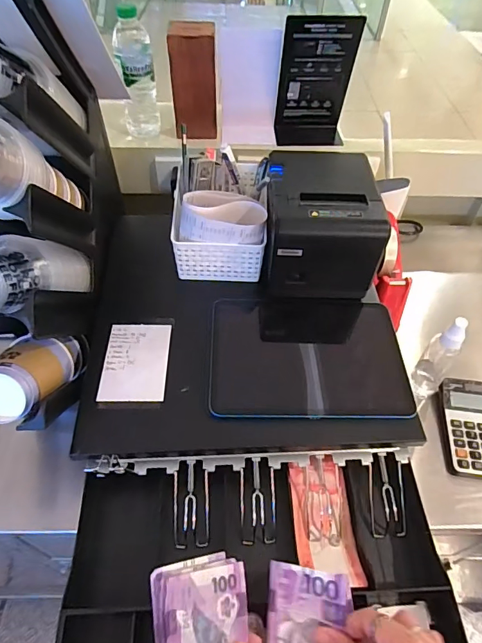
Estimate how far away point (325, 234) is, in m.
0.546
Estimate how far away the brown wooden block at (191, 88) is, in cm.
74.6
